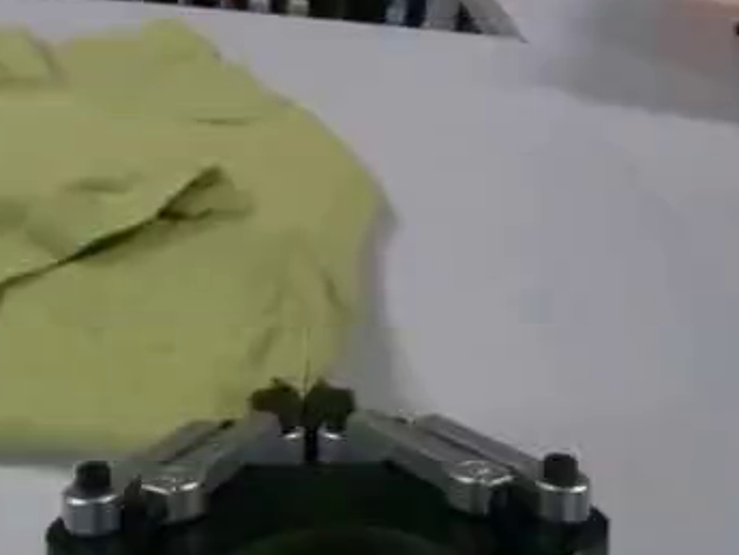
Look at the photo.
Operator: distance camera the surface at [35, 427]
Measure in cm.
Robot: Roughly 21.8 cm
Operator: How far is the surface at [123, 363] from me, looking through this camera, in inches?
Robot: Roughly 9.7 in
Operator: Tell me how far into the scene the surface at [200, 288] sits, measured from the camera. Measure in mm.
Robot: Roughly 284 mm
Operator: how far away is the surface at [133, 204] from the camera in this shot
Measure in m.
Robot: Roughly 0.311 m
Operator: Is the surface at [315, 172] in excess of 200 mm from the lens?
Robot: Yes
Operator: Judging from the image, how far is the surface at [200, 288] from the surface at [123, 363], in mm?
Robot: Roughly 49 mm
